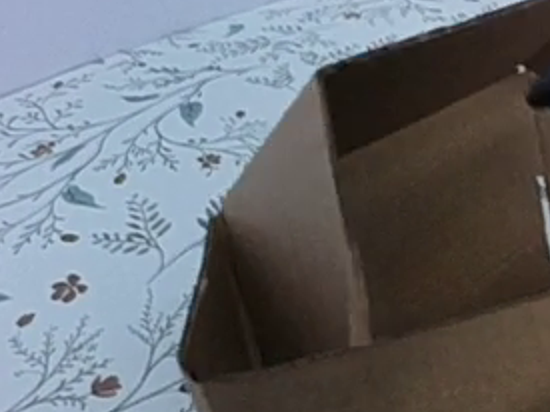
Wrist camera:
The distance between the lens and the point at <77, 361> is 0.246m.
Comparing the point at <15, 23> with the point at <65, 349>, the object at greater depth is the point at <15, 23>.
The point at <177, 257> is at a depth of 0.291m.
